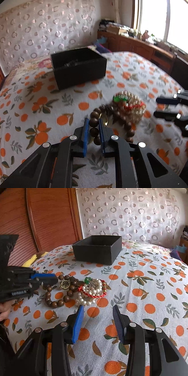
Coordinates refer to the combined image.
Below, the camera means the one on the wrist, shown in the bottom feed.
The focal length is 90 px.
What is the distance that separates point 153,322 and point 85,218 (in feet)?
8.12

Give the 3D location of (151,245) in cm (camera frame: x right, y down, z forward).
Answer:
(81.4, -52.3, 99.4)

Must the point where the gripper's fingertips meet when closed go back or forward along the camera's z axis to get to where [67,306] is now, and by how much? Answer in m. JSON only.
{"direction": "forward", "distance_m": 0.031}

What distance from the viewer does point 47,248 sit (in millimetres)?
892

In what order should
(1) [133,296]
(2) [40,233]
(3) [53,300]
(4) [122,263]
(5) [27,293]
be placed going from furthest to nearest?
(2) [40,233]
(4) [122,263]
(3) [53,300]
(1) [133,296]
(5) [27,293]

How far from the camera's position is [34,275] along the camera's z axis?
163 mm

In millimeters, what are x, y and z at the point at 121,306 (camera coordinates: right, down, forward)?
(47, 42, 143)

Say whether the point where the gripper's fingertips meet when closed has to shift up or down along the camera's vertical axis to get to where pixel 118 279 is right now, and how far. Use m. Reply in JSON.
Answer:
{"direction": "up", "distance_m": 0.048}

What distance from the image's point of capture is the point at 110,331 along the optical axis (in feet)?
0.37

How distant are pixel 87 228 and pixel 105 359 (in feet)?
8.18

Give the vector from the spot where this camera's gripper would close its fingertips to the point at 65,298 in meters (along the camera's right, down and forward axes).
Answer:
(-0.062, -0.010, 0.035)

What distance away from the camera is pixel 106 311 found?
14.0 cm

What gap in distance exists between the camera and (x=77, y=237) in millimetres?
1343

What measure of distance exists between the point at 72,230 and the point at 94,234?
1064mm

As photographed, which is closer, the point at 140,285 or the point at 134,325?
the point at 134,325

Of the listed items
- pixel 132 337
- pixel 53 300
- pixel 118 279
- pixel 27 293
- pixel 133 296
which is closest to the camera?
pixel 132 337

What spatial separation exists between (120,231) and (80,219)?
110.5cm

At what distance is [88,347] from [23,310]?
0.18 meters

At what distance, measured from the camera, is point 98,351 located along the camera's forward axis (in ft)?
0.31

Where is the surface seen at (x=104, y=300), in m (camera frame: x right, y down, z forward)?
(0.019, 0.033, 0.158)

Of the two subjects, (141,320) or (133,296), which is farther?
(133,296)

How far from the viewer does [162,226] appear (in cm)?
119.7

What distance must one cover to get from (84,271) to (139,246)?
1092 millimetres

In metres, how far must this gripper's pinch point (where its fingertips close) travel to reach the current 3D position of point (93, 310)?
0.02

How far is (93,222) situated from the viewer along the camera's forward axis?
1878 millimetres

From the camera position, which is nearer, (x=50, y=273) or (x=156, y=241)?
(x=50, y=273)

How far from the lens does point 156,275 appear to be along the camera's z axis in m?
0.19
